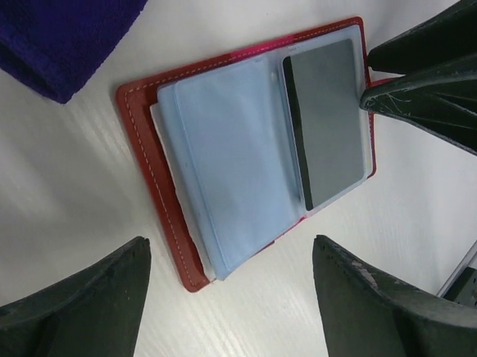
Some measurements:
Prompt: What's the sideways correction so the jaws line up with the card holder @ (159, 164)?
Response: Maybe 3.1 cm to the left.

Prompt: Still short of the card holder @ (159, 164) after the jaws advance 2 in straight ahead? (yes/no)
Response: No.

